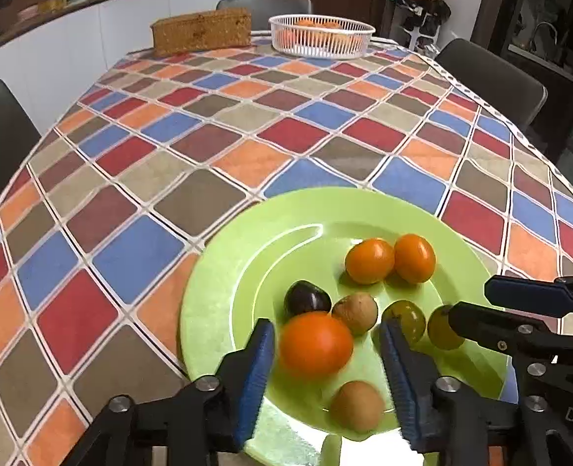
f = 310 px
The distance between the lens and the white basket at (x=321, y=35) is 22.2 inches.
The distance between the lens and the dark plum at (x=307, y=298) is 7.0 inches.
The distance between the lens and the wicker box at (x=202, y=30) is 24.1 inches.
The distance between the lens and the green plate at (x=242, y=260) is 8.2 inches.
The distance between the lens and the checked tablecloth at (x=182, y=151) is 12.9 inches.
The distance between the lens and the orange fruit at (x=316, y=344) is 5.3 inches.
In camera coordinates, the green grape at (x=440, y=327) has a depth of 6.3 inches.
